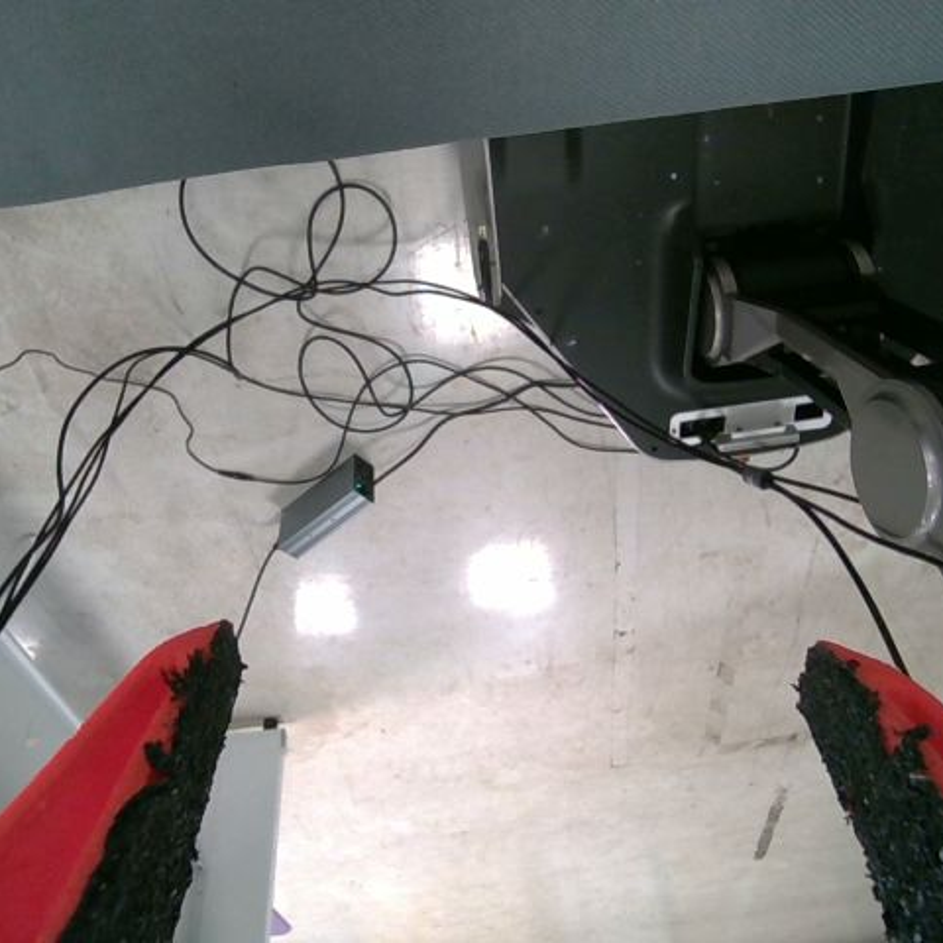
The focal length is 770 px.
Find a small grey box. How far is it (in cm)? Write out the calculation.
Location: (344, 490)
Edges: (277, 542), (372, 469)
Span in pixels = √((372 − 277)² + (542 − 469)²) = 120 px
True span ≈ 23.1 cm
Depth = focal length × true span ÷ span in pixels = 770 × 23.1 ÷ 120 = 148.2 cm
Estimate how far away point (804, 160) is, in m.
0.84
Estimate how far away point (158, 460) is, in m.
1.42
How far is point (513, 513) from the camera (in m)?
1.57
